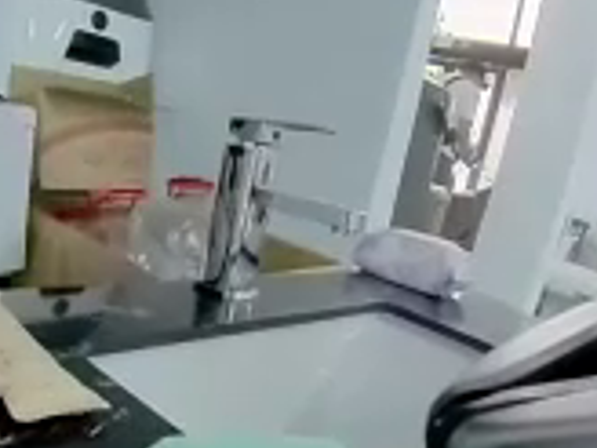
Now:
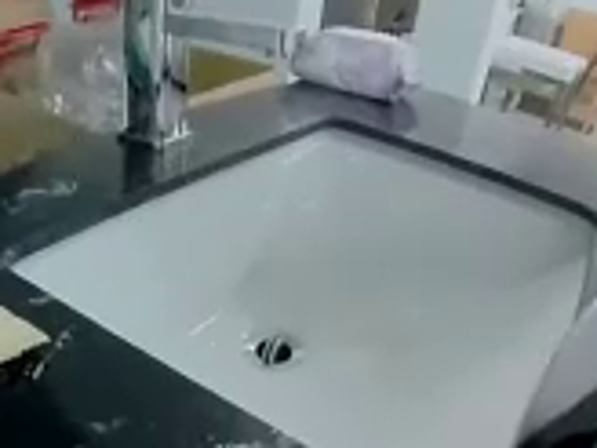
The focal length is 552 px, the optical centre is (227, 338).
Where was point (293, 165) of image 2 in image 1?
[346, 341]
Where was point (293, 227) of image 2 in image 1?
[337, 394]
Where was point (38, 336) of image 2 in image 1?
[101, 403]
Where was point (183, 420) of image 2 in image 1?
out of view
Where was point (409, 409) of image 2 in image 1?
out of view
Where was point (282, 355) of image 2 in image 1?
out of view
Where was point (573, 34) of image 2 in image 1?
out of view
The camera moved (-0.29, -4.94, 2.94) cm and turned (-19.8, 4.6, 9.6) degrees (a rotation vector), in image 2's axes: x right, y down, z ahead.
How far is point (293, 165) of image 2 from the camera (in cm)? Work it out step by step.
In image 1: (346, 341)
Lens distortion: small
Corrected for the turn = (346, 341) rotated by (19.8, -4.6, -9.6) degrees = (289, 127)
Disparity in y = 127 − 165 = -38 px
Pixels from centre = 127 − 338 = -211 px
Depth = (focal length × move down − pixels from centre × move ahead) ÷ disparity = (552 × (-4.94) − (-211) × 2.94) ÷ (-38) = (-2726.88 − (-620.34)) ÷ (-38) = -2106.54 ÷ (-38) = 55.4 cm
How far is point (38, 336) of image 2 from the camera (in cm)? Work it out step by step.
In image 1: (101, 403)
Lens distortion: small
Corrected for the turn = (101, 403) rotated by (19.8, -4.6, -9.6) degrees = (48, 235)
Disparity in y = 235 − 336 = -101 px
Pixels from centre = 235 − 338 = -103 px
Depth = (focal length × move down − pixels from centre × move ahead) ÷ disparity = (552 × (-4.94) − (-103) × 2.94) ÷ (-101) = (-2726.88 − (-302.82)) ÷ (-101) = -2424.06 ÷ (-101) = 24.0 cm
